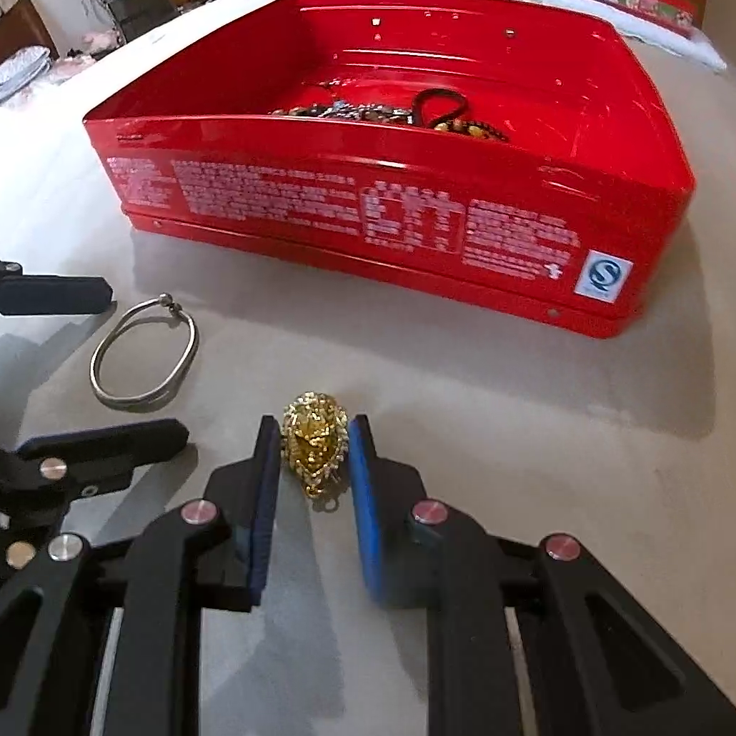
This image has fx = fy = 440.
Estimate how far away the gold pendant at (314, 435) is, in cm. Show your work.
Actual size ≈ 3.1 cm
Edges: (312, 498), (316, 392)
Apparent size = √((316 − 312)² + (498 − 392)²) = 106 px
Depth = focal length × actual size / apparent size = 440 × 3.1 / 106 = 12.9 cm
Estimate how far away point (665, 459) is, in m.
0.105
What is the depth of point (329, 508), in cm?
11.8
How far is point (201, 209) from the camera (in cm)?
18.0
